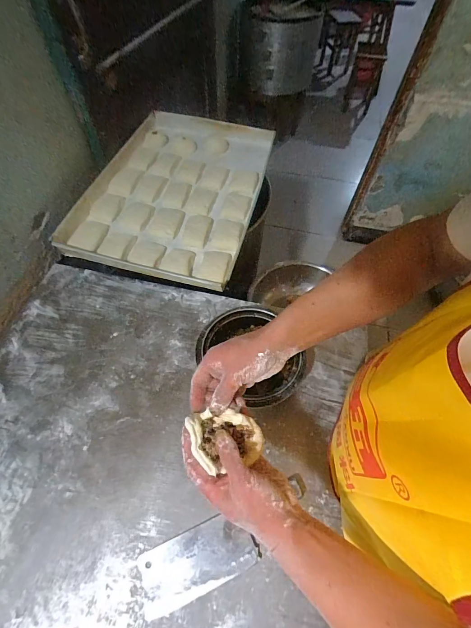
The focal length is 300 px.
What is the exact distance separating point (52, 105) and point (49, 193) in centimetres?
19.9

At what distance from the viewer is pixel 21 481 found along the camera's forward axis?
510mm

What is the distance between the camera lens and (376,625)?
25.8cm

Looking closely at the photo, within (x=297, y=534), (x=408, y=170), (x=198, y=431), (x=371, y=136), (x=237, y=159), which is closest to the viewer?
(x=297, y=534)

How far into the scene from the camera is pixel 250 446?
1.187ft

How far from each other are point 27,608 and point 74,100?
101.0cm

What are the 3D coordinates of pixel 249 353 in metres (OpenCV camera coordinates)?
(0.016, 0.046, 0.352)

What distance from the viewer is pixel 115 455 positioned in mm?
531

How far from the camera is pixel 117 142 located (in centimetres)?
88.4

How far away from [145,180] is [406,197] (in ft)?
4.393

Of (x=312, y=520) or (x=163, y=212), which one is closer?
(x=312, y=520)

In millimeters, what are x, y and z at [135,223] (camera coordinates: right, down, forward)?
(-257, -232, 773)

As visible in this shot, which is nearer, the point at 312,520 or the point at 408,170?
the point at 312,520

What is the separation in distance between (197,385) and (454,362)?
10.84 inches

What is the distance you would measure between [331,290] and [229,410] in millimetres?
193

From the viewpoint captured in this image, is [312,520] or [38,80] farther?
[38,80]

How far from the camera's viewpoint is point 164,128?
0.990m

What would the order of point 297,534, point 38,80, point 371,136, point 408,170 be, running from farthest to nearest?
point 371,136
point 408,170
point 38,80
point 297,534

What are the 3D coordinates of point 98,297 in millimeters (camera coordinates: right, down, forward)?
(-323, -38, 710)

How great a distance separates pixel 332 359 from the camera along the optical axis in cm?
62.6

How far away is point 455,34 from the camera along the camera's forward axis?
0.983m

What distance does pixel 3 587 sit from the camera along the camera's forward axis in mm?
440

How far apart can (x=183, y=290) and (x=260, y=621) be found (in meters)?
0.591
